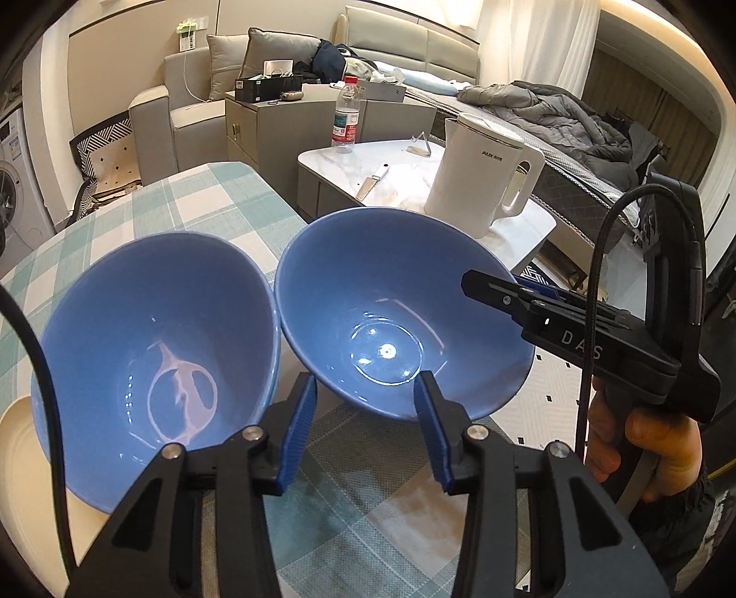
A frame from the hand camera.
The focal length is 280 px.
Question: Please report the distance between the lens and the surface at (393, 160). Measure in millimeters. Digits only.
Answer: 723

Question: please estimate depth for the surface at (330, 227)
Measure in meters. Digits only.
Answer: 0.196

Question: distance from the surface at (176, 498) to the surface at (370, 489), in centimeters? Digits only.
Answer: 14.9

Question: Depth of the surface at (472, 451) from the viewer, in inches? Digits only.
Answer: 2.8

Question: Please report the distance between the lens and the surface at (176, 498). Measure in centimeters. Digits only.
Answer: 4.6

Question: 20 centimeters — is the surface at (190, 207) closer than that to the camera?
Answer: No.

